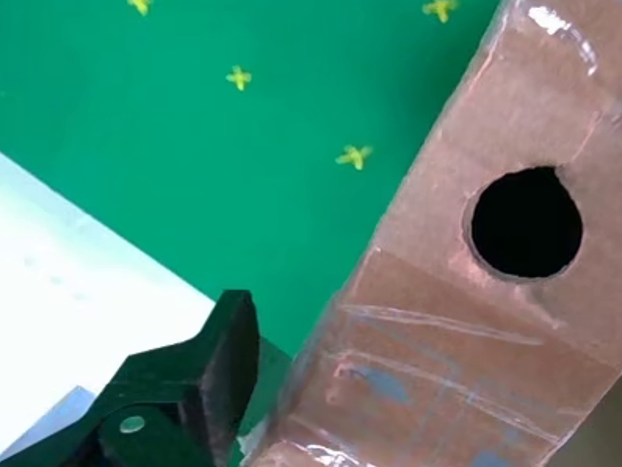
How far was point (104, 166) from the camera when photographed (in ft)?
1.389

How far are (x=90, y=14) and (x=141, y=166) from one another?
8.4 centimetres

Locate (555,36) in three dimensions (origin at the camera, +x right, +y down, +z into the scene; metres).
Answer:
(0.036, -0.029, 0.098)

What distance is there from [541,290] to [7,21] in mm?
377

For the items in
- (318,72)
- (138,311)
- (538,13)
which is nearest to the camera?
(538,13)

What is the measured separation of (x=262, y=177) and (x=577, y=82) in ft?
1.002

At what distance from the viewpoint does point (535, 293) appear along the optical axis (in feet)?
0.364

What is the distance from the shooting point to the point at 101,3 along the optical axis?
1.265 ft

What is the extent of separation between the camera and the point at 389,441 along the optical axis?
0.126 m

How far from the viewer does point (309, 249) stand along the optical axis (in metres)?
0.407

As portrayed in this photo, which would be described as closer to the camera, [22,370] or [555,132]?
[555,132]

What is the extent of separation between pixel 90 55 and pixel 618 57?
0.350m

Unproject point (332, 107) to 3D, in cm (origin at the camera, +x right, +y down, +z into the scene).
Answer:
(1.3, -6.7, 36.9)

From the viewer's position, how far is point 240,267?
424mm

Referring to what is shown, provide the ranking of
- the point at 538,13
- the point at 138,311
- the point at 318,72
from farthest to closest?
the point at 138,311 → the point at 318,72 → the point at 538,13

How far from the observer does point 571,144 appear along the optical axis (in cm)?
10.2

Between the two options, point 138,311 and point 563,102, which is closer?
point 563,102

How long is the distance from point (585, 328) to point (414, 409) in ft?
0.113

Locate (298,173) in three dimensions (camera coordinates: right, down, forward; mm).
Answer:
(-5, -33, 390)

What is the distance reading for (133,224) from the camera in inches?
17.05

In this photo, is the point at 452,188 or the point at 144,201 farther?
the point at 144,201

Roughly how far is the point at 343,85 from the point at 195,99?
0.276 feet

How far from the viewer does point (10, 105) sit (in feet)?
1.398
